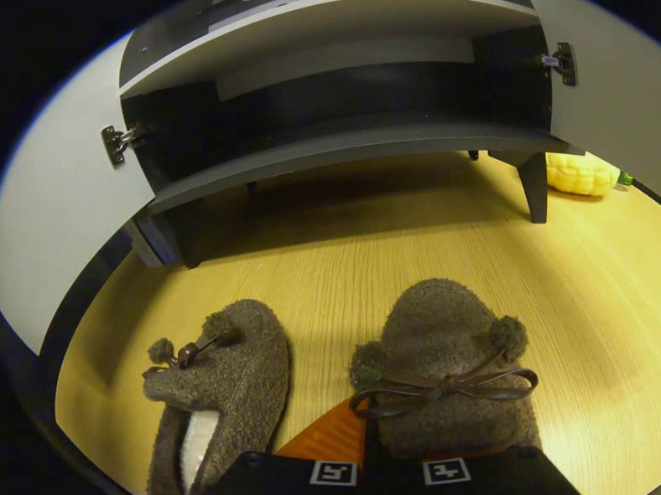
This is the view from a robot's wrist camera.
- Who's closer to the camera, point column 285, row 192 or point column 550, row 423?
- Point column 550, row 423.
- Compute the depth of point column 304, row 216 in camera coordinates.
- 41.1 cm.
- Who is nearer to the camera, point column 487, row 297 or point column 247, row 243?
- Point column 487, row 297.
